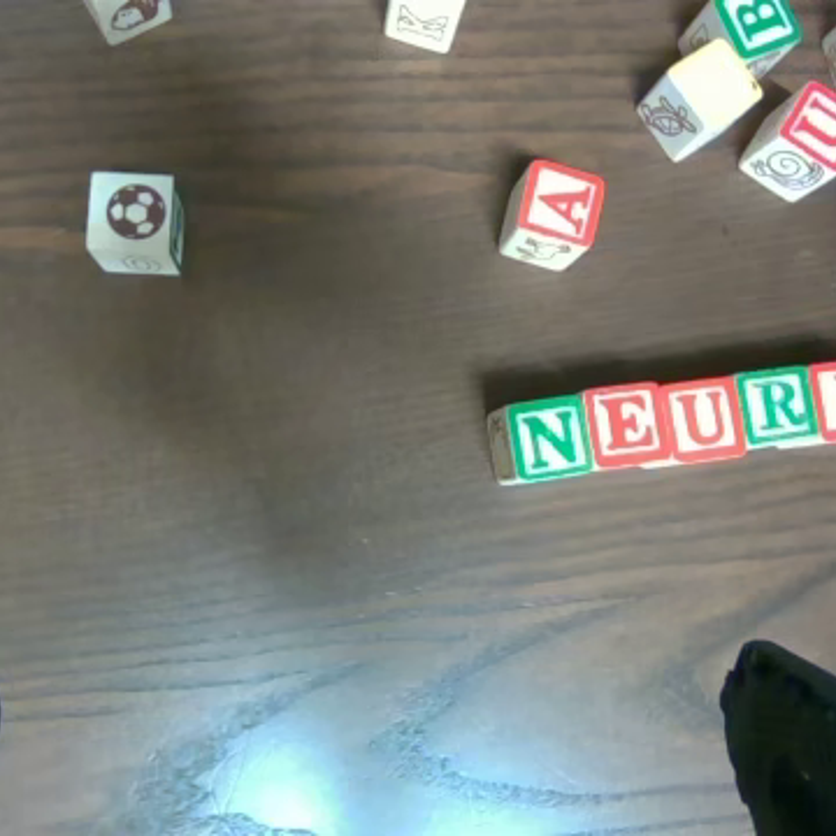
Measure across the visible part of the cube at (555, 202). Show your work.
Physical size ≈ 4.0 cm
Endpoints: (539, 268), (564, 166)
Apparent size = √((564 − 539)² + (268 − 166)²) = 105 px
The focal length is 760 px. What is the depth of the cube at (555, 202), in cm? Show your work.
Distance = focal length × physical size / apparent size = 760 × 4.0 / 105 = 29.0 cm
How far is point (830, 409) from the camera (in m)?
0.282
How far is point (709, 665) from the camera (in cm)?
30.1
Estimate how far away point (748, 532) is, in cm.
30.9
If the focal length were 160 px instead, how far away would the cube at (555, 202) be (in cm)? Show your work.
Distance = focal length × physical size / apparent size = 160 × 4.0 / 105 = 6.1 cm
